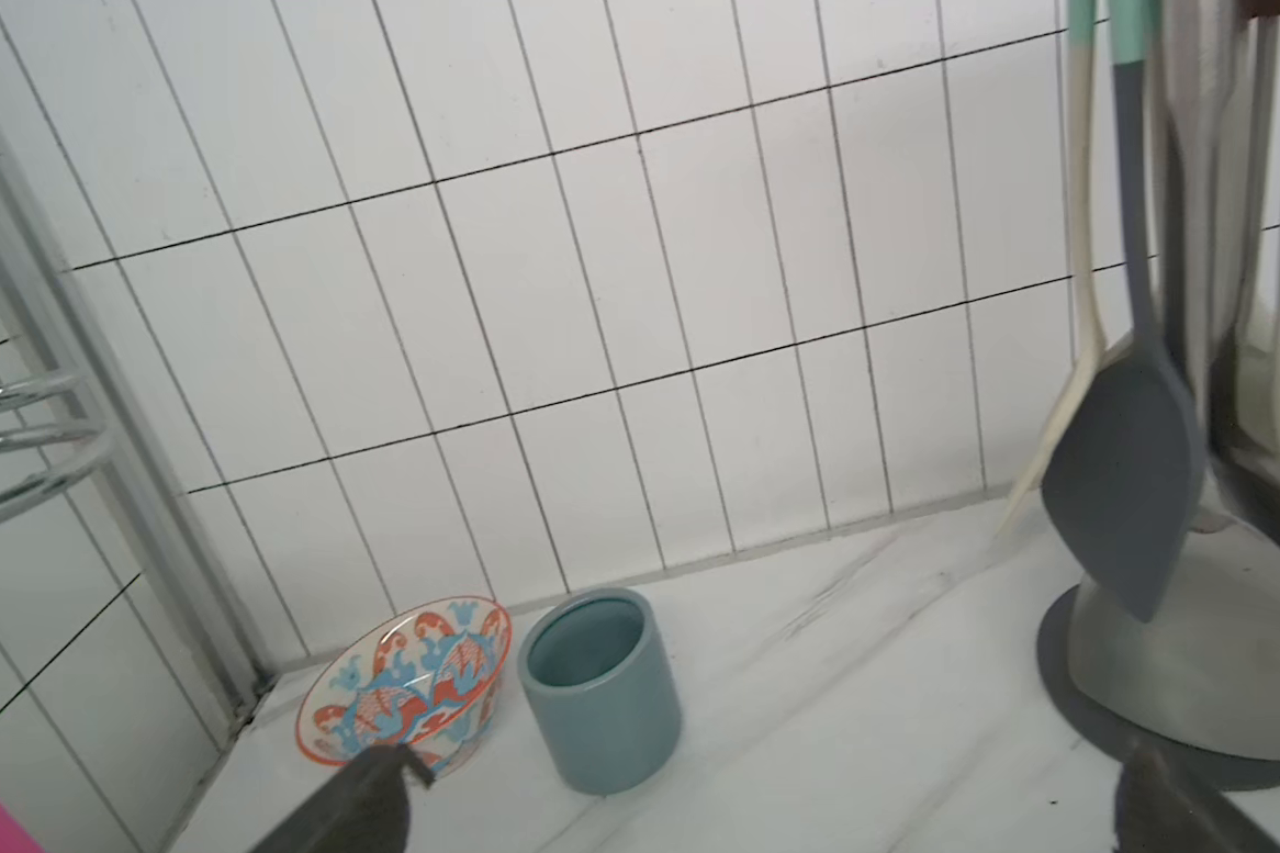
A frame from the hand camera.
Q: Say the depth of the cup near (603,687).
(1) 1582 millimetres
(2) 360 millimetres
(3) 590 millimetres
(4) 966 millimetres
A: 2
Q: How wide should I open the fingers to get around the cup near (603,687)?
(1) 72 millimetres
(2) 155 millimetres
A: 1
